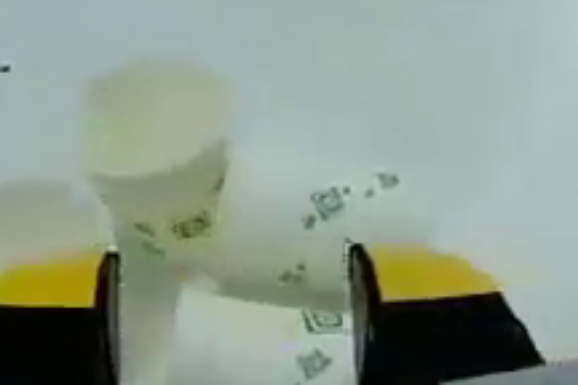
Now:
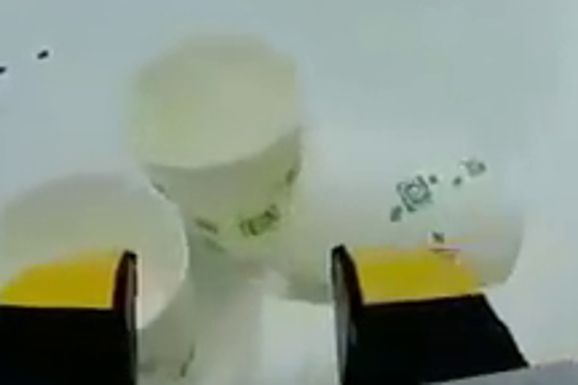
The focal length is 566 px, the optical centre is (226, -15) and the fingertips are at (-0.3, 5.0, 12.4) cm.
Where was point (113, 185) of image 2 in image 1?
[59, 192]
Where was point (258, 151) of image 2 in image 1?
[187, 161]
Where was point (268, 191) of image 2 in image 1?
[199, 198]
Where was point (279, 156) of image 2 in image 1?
[207, 166]
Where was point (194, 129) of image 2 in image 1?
[141, 140]
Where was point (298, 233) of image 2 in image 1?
[228, 239]
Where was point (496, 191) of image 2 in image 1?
[407, 203]
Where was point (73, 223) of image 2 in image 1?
[21, 223]
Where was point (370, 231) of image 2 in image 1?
[288, 237]
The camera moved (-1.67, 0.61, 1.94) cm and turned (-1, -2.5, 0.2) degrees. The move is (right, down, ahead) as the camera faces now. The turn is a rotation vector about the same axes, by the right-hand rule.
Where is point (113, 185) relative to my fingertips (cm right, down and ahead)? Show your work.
In image 1: (59, 192)
Lens distortion: too large to triangulate
Depth by eye ≈ 18.1 cm
Right of the camera ≈ -3.8 cm
Down from the camera ≈ 6.8 cm
Offset = (right, down, depth) − fingertips = (-3.8, 6.8, 18.1) − (-0.3, 5.0, 12.4) = (-3.5, 1.8, 5.7) cm
Would closing now pinch that exact spot? no
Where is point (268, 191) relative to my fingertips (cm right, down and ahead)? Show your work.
In image 1: (199, 198)
Lens distortion: too large to triangulate
Depth by eye ≈ 19.2 cm
Right of the camera ≈ 1.5 cm
Down from the camera ≈ 7.3 cm
Offset = (right, down, depth) − fingertips = (1.5, 7.3, 19.2) − (-0.3, 5.0, 12.4) = (1.8, 2.3, 6.8) cm
Would closing now pinch that exact spot? no
